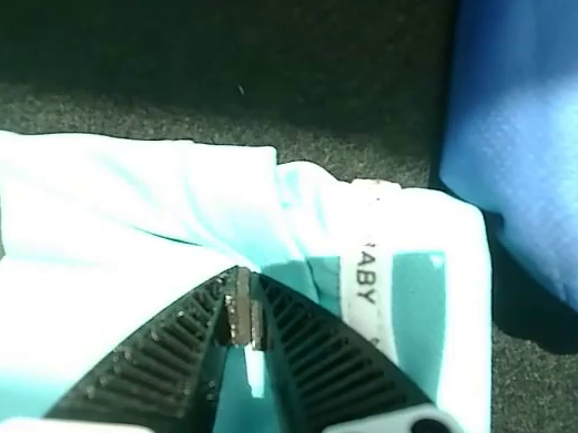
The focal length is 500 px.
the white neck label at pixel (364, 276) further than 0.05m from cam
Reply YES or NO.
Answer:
YES
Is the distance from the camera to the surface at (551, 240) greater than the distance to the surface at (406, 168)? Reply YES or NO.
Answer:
NO
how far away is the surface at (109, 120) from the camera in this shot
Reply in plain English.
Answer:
Estimated at 0.123m.
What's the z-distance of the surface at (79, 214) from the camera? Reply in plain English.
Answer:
It's roughly 0.120m from the lens.
